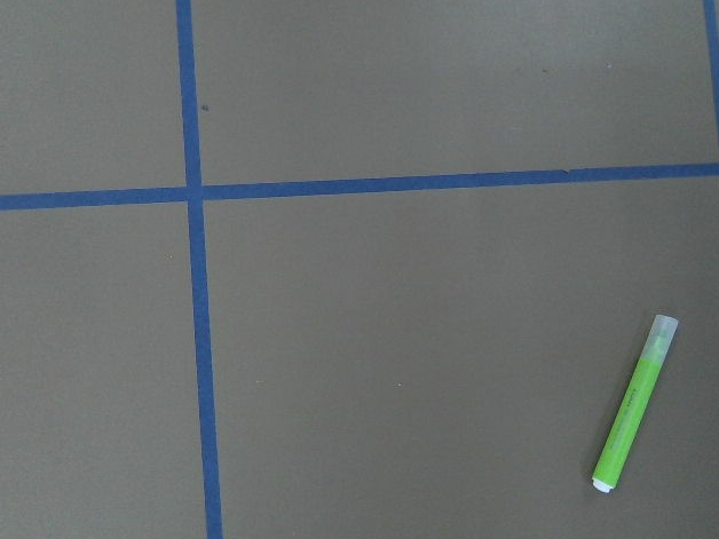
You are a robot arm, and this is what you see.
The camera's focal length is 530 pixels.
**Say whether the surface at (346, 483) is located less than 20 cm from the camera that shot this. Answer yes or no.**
no

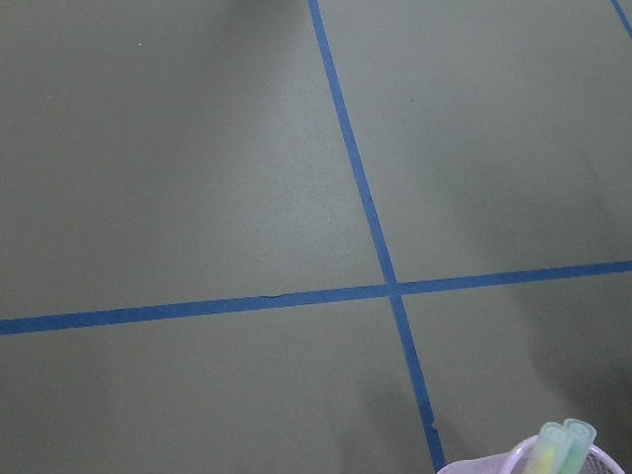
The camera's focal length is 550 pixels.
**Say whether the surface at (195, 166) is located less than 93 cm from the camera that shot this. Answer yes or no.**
yes

